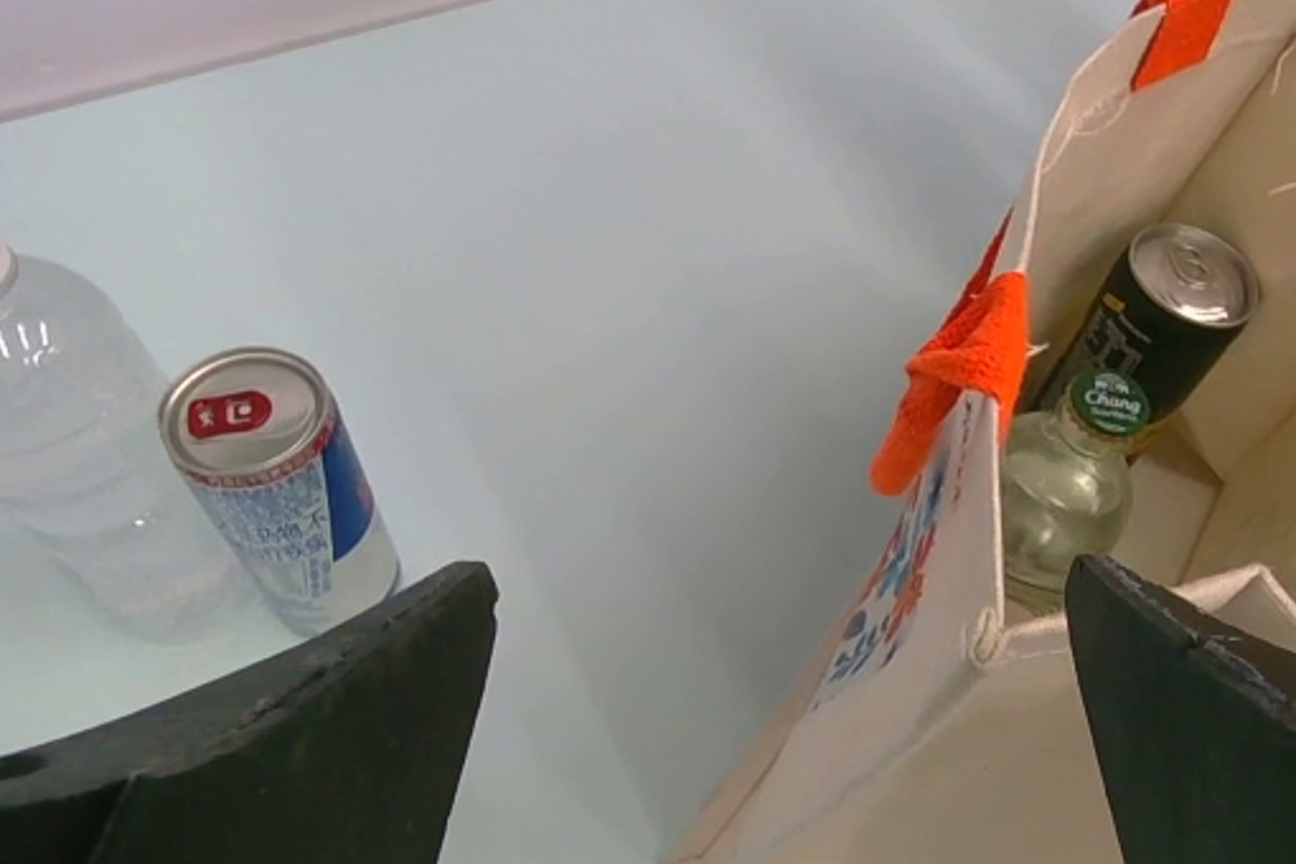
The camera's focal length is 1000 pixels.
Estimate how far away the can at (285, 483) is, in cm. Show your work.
True span ≈ 4.9 cm
Opposite edges: (217, 523), (351, 446)
Span in pixels = √((351 - 217)² + (523 - 446)²) = 155 px
Depth = focal length × true span / span in pixels = 1000 × 4.9 / 155 = 31.6 cm
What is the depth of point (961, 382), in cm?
20.5
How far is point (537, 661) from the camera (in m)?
0.423
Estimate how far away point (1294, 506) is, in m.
0.419
